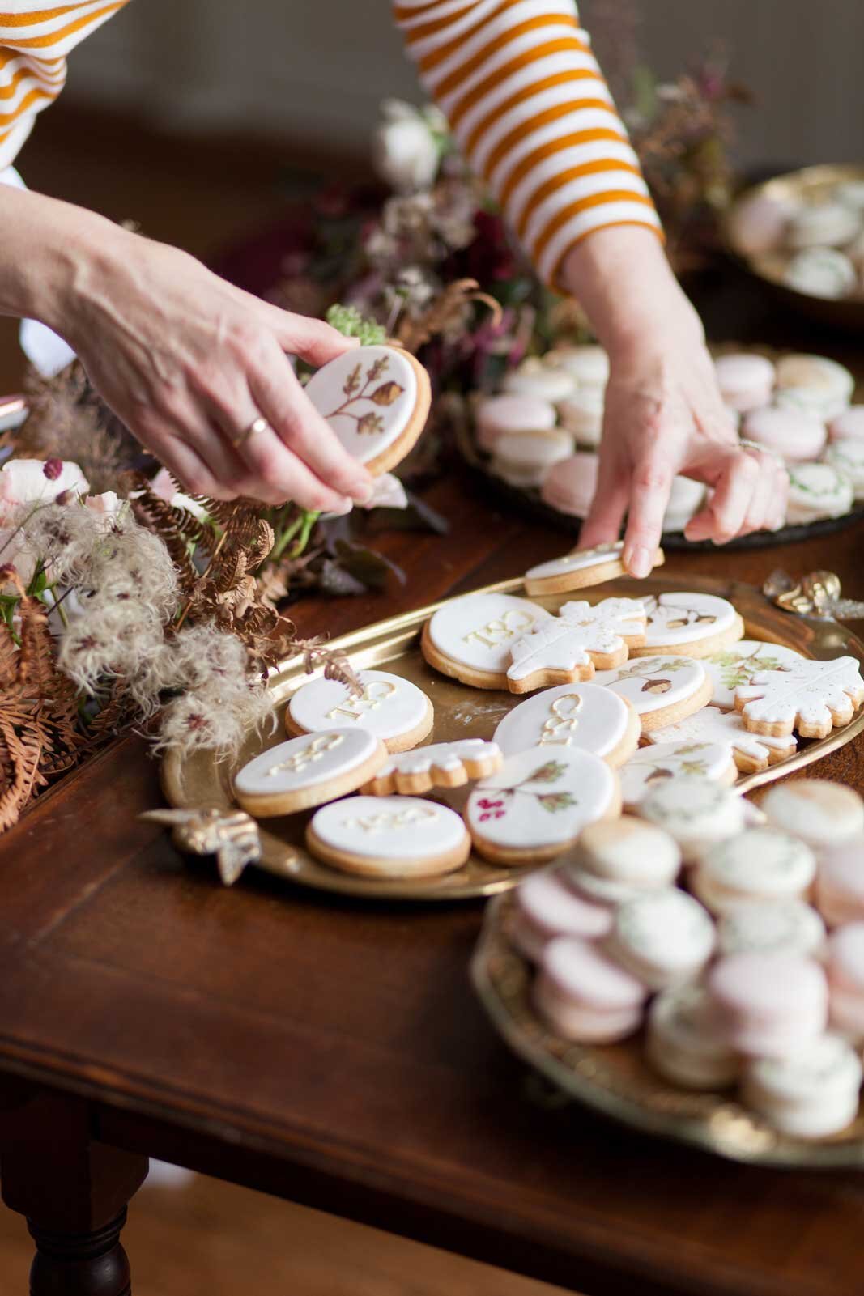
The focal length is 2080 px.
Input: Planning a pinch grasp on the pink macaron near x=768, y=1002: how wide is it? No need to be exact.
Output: Roughly 4 cm
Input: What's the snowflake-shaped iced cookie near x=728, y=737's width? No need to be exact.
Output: Roughly 6 cm
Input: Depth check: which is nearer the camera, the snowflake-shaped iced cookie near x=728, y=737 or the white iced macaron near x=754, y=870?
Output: The white iced macaron
